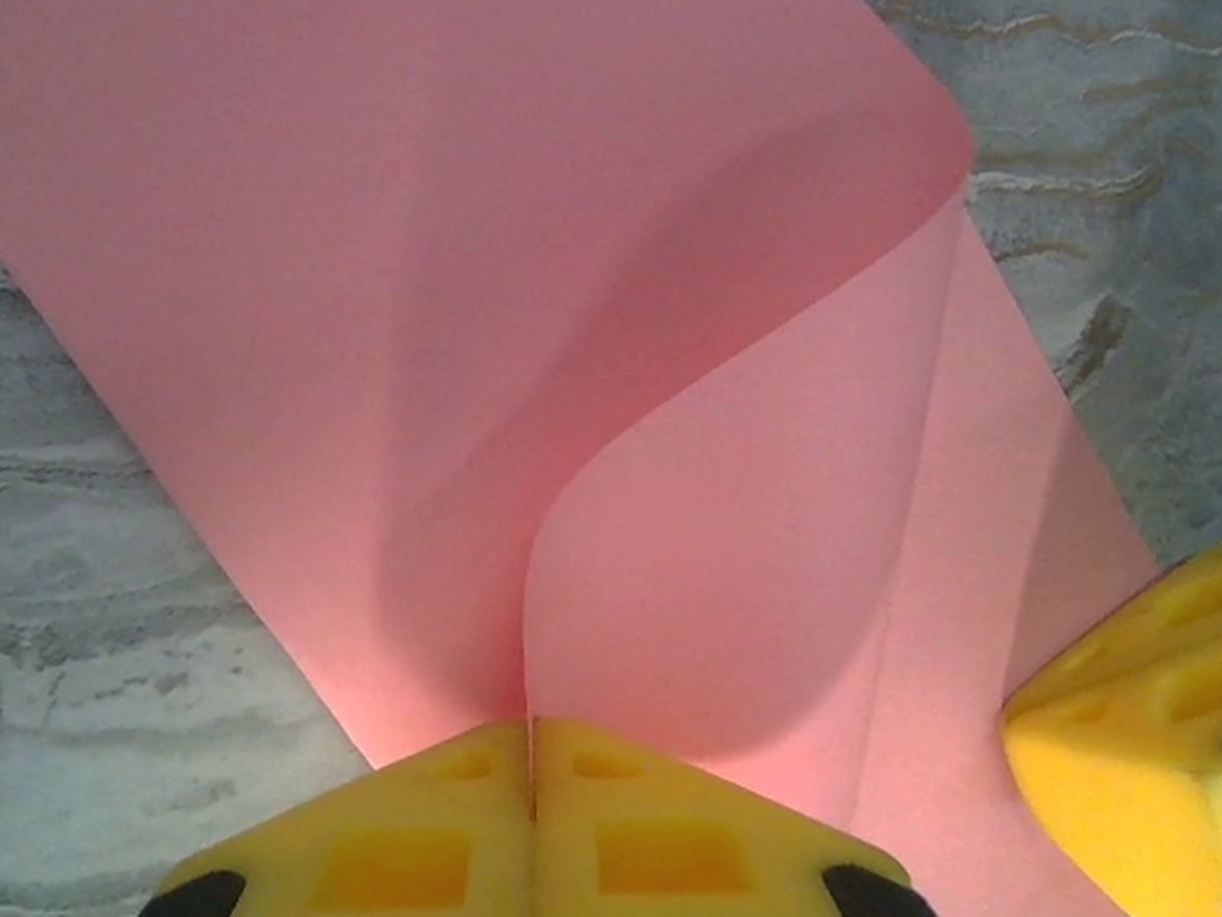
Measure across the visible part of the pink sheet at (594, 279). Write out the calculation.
Actual size ≈ 10.0 cm
Opposite edges: (218, 554), (905, 53)
Size in the image = √((905 - 218)² + (554 - 53)²) = 850 px
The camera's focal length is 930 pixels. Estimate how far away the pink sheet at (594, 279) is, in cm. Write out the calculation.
Depth = focal length · actual size / size in the image = 930 · 10.0 / 850 = 10.9 cm
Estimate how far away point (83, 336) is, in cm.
9.1
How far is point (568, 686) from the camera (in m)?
0.10
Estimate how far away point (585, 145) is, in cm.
10.3
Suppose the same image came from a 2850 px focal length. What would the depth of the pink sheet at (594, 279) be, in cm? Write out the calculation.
Depth = focal length · actual size / size in the image = 2850 · 10.0 / 850 = 33.5 cm
